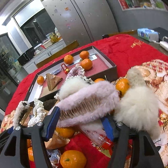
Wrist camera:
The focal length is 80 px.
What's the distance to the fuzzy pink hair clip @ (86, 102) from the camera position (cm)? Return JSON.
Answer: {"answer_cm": 9.4}
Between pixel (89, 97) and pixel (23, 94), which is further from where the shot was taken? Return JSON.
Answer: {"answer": "pixel (23, 94)"}
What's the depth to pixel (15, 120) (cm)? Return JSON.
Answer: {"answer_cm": 13.6}
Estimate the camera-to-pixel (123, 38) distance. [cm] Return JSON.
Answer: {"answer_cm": 37.2}
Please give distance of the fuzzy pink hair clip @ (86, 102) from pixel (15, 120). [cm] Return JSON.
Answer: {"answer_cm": 20.5}
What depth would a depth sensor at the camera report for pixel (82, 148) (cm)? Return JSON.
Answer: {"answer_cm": 10.4}
